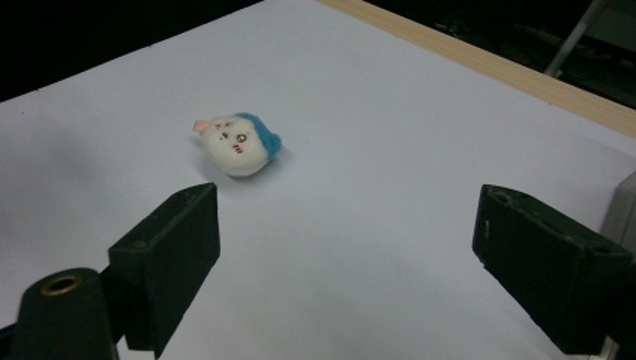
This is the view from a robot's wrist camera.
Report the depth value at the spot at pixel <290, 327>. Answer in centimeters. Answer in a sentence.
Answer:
The distance from the camera to the spot at pixel <290, 327> is 20.2 cm.
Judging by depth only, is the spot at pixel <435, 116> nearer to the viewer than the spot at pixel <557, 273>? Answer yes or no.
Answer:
no
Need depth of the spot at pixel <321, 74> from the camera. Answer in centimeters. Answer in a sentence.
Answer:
Relative to the camera, the spot at pixel <321, 74> sits at a depth of 37.3 cm.
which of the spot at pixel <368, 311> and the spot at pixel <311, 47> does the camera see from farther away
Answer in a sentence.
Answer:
Ranking the spot at pixel <368, 311> and the spot at pixel <311, 47> by depth, the farther comes out as the spot at pixel <311, 47>.
